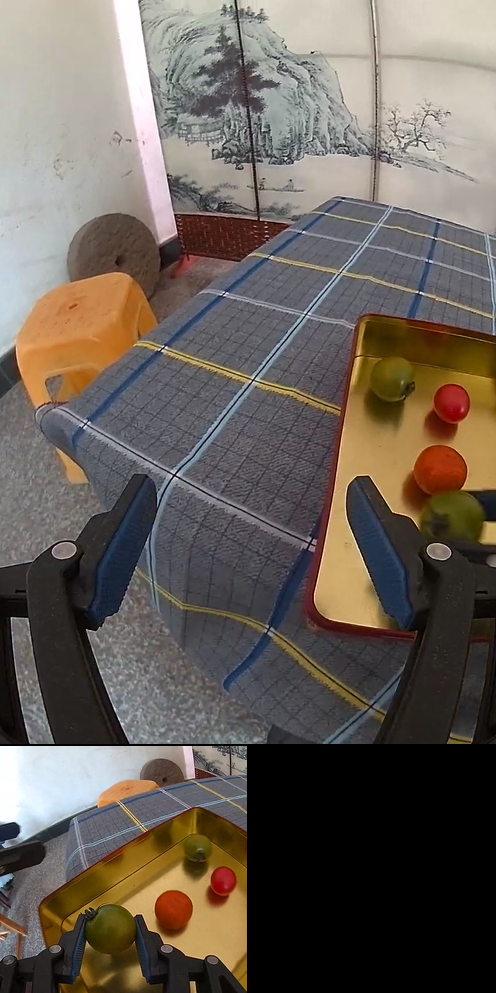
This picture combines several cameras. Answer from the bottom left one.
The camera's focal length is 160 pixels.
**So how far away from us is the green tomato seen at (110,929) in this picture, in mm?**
96 mm.

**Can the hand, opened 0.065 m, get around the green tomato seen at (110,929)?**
Yes

